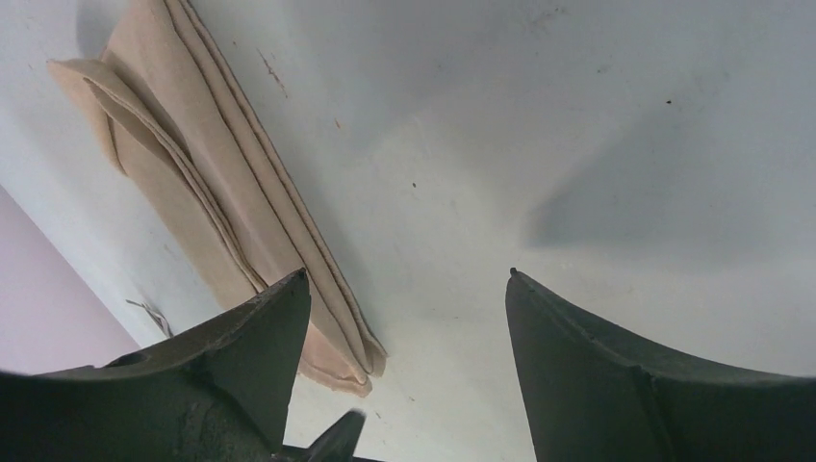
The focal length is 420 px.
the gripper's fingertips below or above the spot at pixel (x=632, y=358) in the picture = Above
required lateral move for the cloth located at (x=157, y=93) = Left
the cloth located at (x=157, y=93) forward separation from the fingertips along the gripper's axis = 12.7 cm
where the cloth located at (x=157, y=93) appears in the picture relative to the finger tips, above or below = Above
